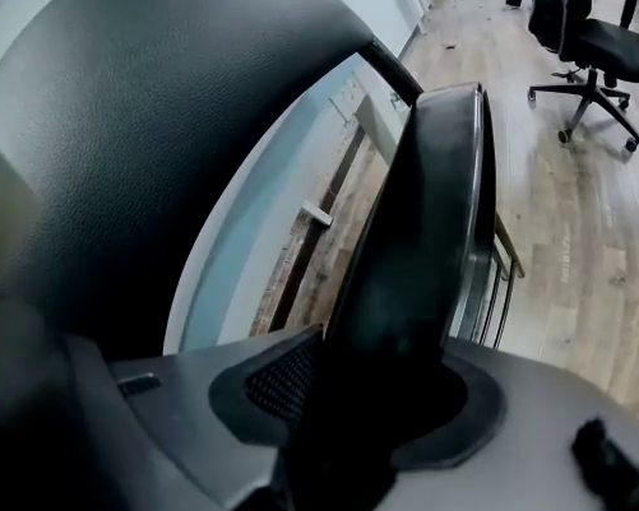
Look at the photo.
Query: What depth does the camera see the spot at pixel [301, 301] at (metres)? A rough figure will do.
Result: 1.2
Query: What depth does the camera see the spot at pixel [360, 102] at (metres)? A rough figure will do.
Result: 0.2
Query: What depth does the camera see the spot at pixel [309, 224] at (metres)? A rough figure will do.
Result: 1.3
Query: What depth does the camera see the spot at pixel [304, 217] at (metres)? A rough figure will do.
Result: 1.2
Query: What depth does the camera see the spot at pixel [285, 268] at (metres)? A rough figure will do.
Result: 1.2
